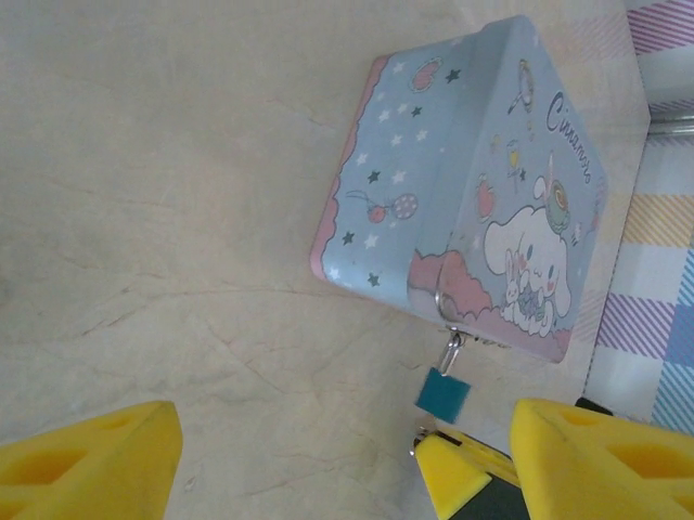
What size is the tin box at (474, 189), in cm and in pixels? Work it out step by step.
Real size: about 12.8 cm
Endpoints: (432, 321), (529, 21)
Size in pixels = sqrt((529 - 432)^2 + (321 - 21)^2) = 315 px
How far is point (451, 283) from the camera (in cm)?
15.9
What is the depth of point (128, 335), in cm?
15.3
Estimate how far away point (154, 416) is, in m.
0.08
